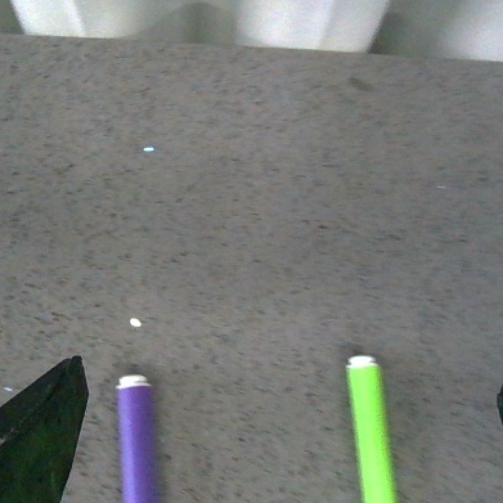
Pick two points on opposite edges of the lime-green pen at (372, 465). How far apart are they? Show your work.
Physical size ≈ 1.5 cm
Endpoints: (359, 467), (391, 463)
Apparent size = √((391 - 359)² + (467 - 463)²) = 32 px
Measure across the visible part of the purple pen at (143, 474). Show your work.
Physical size ≈ 1.5 cm
Endpoints: (122, 475), (155, 474)
Apparent size = √((155 - 122)² + (475 - 474)²) = 33 px
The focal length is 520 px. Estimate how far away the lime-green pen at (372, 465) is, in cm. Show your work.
Depth = focal length · physical size / apparent size = 520 · 1.5 / 32 = 24.4 cm
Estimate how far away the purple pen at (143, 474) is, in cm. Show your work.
Depth = focal length · physical size / apparent size = 520 · 1.5 / 33 = 23.6 cm
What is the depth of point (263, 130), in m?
0.33
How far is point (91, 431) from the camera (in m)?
0.25
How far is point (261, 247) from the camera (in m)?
0.29
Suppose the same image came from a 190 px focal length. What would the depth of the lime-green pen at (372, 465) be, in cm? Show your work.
Depth = focal length · physical size / apparent size = 190 · 1.5 / 32 = 8.9 cm
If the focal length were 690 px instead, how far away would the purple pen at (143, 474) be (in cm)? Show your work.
Depth = focal length · physical size / apparent size = 690 · 1.5 / 33 = 31.4 cm
